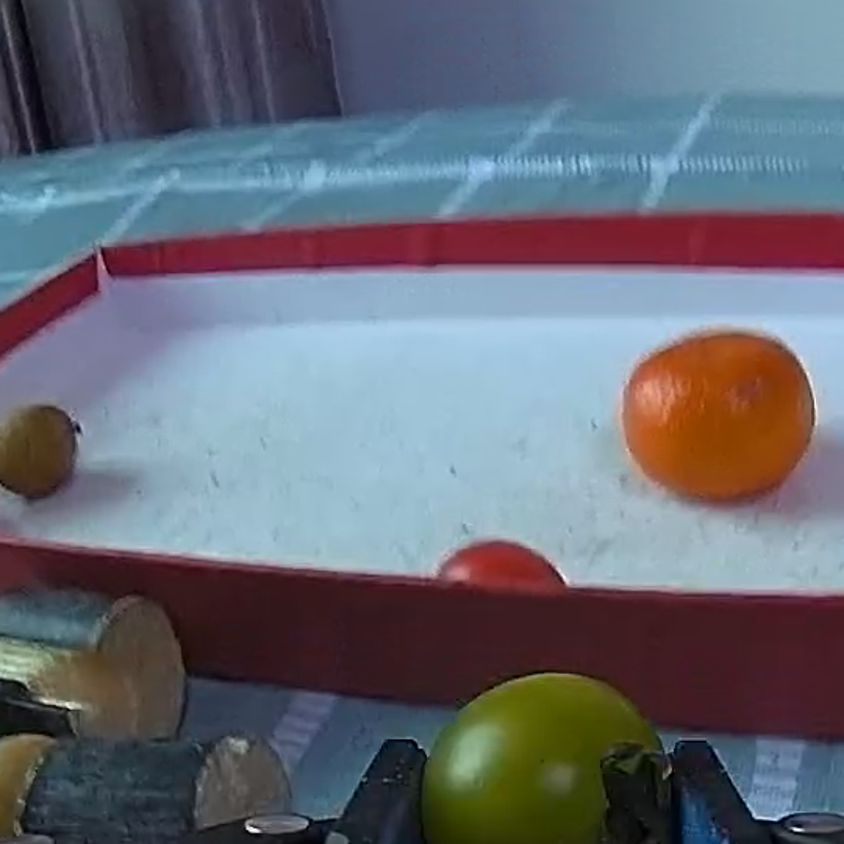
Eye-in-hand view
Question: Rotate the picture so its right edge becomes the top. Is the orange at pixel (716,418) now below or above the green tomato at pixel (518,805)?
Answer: above

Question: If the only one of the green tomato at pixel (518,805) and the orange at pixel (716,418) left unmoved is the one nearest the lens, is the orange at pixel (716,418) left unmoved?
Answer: no

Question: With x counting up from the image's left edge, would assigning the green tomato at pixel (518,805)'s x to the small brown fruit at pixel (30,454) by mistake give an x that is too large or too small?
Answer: too large

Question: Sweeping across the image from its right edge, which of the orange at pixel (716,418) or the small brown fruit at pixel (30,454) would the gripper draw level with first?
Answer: the orange

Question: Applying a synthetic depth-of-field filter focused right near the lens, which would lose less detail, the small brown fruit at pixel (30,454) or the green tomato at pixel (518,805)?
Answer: the green tomato

